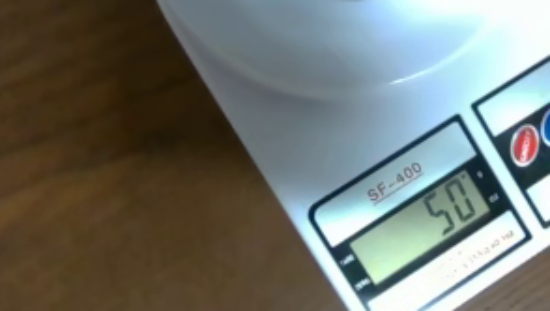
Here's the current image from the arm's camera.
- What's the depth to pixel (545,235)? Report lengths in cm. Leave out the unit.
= 21.6
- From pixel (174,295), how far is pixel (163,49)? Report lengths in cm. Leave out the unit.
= 9.7
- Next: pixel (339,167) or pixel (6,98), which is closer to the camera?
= pixel (339,167)
